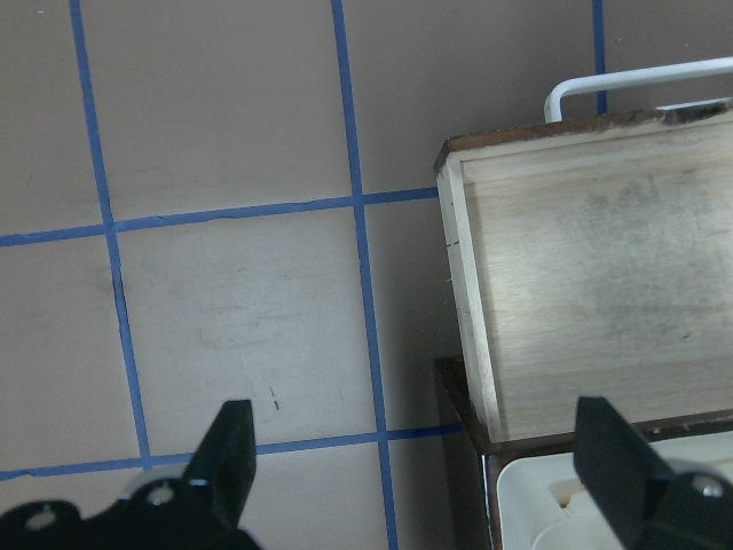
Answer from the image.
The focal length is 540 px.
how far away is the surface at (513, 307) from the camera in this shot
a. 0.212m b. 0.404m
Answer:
b
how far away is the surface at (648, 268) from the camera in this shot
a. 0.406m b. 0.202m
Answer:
a
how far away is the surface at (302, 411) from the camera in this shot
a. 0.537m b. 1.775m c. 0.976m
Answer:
a
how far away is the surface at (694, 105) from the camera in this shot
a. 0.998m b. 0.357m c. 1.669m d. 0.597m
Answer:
b
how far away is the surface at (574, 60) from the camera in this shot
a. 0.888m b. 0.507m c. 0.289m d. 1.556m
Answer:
b
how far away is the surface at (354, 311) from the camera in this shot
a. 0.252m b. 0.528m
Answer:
b
